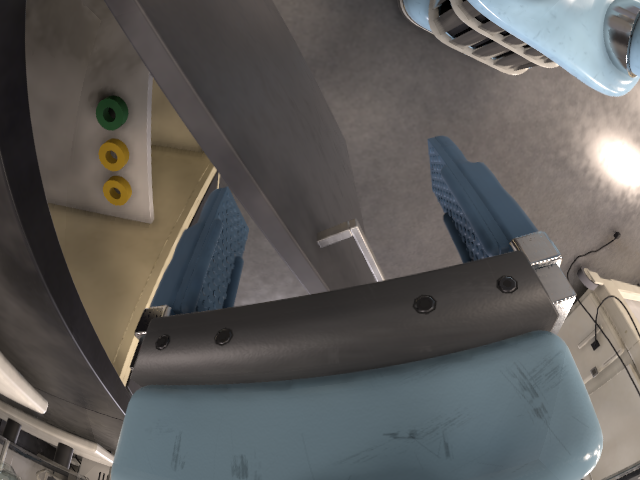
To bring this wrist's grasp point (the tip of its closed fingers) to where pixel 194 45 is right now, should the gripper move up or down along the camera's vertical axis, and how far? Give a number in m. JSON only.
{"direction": "up", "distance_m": 0.095}

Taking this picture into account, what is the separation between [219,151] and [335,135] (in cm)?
55.1

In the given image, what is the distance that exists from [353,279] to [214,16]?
0.290 meters

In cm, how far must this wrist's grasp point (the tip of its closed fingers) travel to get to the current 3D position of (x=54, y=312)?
21.7

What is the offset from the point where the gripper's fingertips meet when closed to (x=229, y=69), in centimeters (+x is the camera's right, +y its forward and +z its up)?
(-7.2, 5.9, 10.0)

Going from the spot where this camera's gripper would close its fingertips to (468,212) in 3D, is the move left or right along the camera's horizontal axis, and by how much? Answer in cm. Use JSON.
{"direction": "right", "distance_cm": 4.1}

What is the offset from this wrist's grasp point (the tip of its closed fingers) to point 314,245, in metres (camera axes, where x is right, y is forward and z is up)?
(-0.010, 0.104, -0.030)

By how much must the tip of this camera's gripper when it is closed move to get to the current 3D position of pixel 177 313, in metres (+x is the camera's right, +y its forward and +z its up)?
(-0.051, -0.057, -0.049)

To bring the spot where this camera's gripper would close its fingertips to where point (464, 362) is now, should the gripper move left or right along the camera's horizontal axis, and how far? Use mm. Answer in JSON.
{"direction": "right", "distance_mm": 19}

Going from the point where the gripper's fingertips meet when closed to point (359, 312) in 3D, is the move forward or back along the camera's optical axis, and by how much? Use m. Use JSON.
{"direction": "back", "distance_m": 0.088}

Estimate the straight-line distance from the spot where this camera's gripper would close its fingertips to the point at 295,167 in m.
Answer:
0.142

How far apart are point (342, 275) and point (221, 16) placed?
26.8 cm

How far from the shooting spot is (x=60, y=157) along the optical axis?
0.502 metres

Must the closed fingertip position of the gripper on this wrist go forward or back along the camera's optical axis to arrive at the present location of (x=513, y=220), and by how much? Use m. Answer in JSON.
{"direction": "back", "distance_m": 0.069}

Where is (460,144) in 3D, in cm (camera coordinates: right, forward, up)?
(48.8, 102.2, 33.2)

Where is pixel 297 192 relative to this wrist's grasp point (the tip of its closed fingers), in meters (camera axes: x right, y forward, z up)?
(-0.024, 0.112, 0.013)

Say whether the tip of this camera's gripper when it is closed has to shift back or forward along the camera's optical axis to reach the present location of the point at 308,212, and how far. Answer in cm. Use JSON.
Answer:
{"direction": "forward", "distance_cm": 12.2}

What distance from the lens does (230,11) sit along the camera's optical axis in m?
0.264

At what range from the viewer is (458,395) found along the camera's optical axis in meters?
0.044

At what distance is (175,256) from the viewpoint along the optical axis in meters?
0.116
